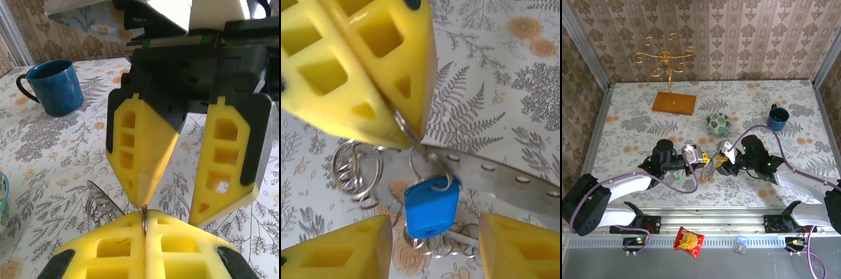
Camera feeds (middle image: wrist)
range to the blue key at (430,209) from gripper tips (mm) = 14
